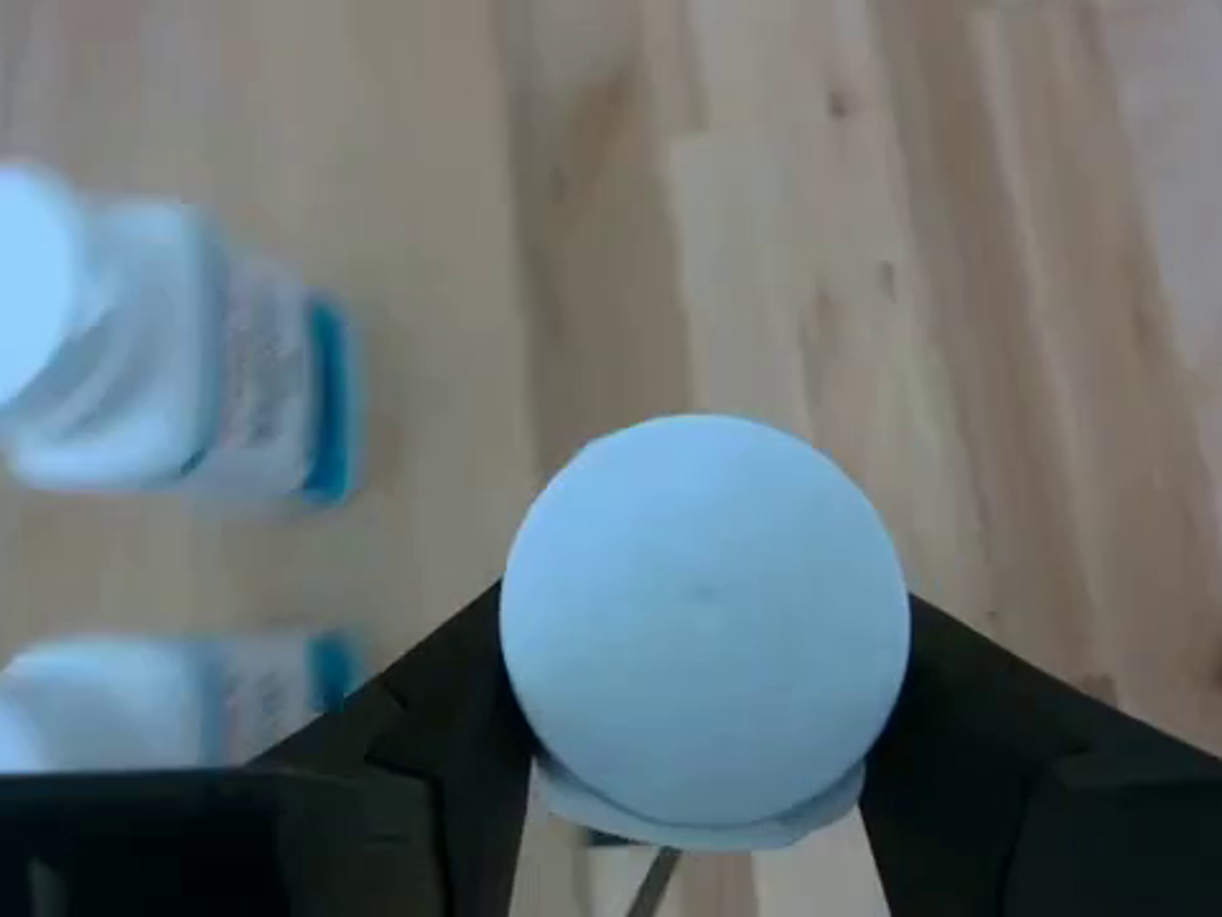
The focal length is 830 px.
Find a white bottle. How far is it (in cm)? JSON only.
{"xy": [703, 625], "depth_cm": 7.9}
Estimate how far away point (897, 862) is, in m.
0.082
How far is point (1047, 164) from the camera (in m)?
0.325
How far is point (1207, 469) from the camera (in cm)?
29.2
